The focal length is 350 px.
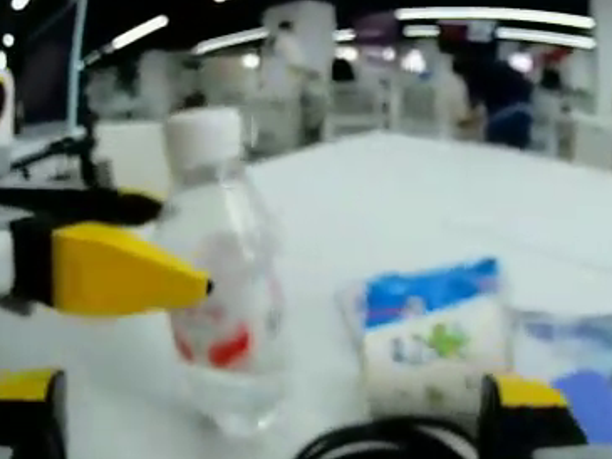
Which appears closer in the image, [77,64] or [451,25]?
[77,64]

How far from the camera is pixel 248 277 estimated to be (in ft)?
0.464

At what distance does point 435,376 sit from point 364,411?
5.9 centimetres

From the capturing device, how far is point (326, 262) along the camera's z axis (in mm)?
376

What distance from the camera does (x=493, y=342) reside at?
0.544 feet

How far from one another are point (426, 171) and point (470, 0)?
4842 millimetres

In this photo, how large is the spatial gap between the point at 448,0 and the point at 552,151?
2835 millimetres

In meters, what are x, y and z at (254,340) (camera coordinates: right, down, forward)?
(-0.022, 0.049, 0.151)

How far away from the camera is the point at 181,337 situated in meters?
0.153

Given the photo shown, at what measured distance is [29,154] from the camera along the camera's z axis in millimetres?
413

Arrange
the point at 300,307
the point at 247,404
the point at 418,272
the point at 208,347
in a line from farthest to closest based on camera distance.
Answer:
the point at 418,272 → the point at 300,307 → the point at 247,404 → the point at 208,347

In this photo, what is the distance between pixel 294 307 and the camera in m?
0.304

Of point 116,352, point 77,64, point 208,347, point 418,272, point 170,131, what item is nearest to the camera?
point 170,131

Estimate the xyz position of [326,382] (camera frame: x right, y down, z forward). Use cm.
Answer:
(1.5, 10.3, 22.4)

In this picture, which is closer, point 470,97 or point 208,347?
point 208,347

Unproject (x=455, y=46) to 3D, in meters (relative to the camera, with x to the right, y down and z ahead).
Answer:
(1.401, -1.640, 2.738)

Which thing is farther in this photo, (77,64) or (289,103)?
(289,103)

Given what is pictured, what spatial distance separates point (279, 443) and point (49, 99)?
637mm

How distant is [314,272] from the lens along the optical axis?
0.357 meters

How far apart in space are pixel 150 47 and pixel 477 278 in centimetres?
512.7

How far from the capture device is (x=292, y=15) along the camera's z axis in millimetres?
4032

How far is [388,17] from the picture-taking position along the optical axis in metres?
3.060

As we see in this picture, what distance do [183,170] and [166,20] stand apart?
5.217 metres
